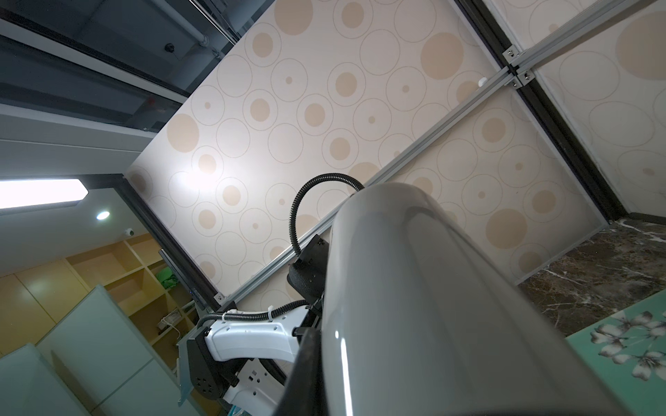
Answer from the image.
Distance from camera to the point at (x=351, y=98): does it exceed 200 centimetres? No
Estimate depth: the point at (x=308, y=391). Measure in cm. 6.1 centimetres
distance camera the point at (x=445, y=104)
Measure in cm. 60.5 centimetres
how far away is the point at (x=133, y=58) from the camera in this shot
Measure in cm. 233.7 centimetres
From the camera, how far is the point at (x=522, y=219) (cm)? 62.4 centimetres
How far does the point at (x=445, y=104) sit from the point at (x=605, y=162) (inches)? 14.9 inches
